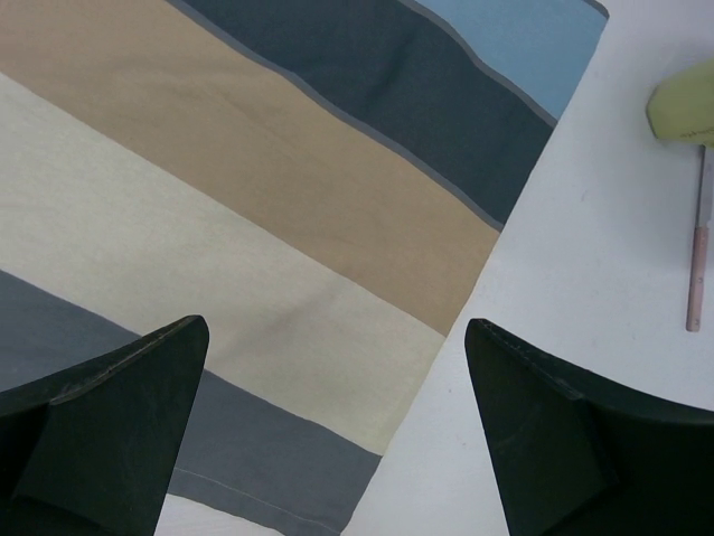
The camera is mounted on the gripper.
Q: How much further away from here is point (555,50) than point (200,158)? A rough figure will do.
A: 9cm
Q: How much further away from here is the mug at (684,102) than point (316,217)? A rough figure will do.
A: 7cm
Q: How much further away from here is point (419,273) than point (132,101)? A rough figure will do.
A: 7cm
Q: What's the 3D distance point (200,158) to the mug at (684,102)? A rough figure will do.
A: 43cm
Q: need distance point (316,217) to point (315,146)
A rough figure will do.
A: 5cm
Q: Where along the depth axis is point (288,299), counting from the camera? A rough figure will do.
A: 33cm
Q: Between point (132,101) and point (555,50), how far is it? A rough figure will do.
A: 36cm
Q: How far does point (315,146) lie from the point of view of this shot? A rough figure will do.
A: 33cm
